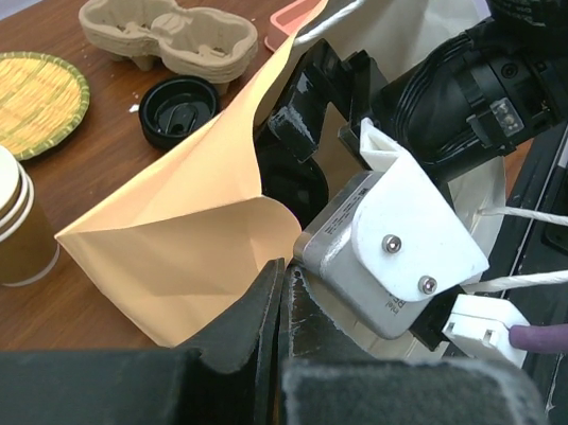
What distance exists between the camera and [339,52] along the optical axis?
0.215 m

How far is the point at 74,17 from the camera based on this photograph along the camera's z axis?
1.986 ft

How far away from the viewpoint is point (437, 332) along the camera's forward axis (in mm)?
134

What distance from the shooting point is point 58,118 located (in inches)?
18.95

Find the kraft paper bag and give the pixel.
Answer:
[190,227]

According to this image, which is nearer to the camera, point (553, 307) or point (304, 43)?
point (304, 43)

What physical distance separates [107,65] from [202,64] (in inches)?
6.62

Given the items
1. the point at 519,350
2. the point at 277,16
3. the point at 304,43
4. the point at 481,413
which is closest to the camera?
the point at 481,413

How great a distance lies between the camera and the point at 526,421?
1.19 inches

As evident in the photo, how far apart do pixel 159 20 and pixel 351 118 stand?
430 millimetres

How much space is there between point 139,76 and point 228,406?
56.7 cm

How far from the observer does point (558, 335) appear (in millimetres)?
102

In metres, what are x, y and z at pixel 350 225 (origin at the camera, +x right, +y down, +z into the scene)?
(0.020, 0.004, 0.121)

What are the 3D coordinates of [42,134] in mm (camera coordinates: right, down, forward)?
(-266, -87, 468)

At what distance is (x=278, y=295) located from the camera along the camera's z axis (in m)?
0.110

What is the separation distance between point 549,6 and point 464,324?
9.6 centimetres

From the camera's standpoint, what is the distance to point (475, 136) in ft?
0.552

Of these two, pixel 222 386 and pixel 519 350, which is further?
pixel 519 350
